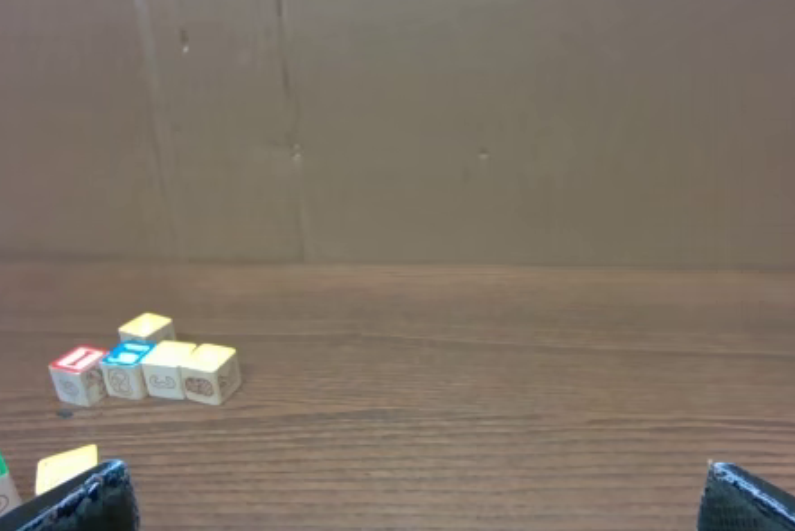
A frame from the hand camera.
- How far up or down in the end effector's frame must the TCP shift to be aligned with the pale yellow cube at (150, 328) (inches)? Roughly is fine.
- Down 6 inches
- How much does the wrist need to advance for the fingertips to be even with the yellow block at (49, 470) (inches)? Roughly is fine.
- Approx. 7 inches
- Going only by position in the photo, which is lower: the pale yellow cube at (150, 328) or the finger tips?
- The finger tips
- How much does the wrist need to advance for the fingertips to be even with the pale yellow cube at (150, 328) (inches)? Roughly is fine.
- Approx. 13 inches
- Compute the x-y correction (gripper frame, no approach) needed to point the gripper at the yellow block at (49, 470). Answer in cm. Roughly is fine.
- Left 20 centimetres; down 16 centimetres
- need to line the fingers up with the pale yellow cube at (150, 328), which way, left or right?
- Left
